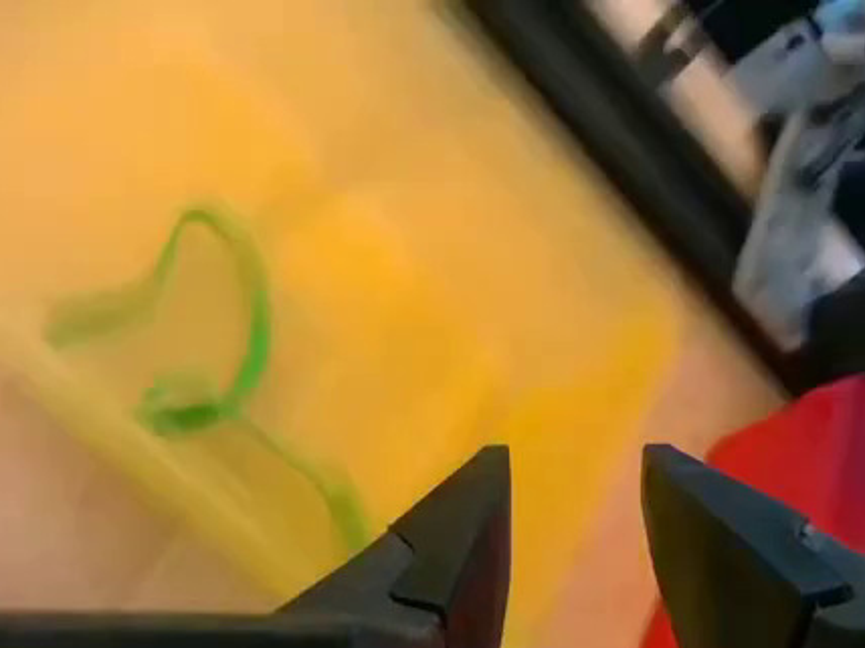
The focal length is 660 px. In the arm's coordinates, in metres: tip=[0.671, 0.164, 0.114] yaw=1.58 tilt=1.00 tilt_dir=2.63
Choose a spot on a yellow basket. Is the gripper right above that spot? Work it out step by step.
Yellow basket: at (237, 204)
Going straight down, the gripper lands at: (329, 570)
Error right in the picture: about -0.047 m
Error up in the picture: about 0.100 m
Picture right, in the arm's axes = (cos(yaw), sin(yaw)) = (cos(1.58), sin(1.58)) = (-0.009, 1.000)
Picture up, in the arm's axes = (-sin(yaw), cos(yaw)) = (-1.000, -0.009)
Move = error right * picture right + error up * picture up = -0.047 * (-0.009, 1.000) + 0.100 * (-1.000, -0.009) = (-0.100, -0.048) m
Goal = tip + move = (0.671, 0.164) + (-0.100, -0.048) = (0.571, 0.116) m
Length of the move = sqrt((-0.100)^2 + (-0.048)^2) = 0.111 m
Lined up (within 0.02 m)? 0.111 >= 0.02, so no
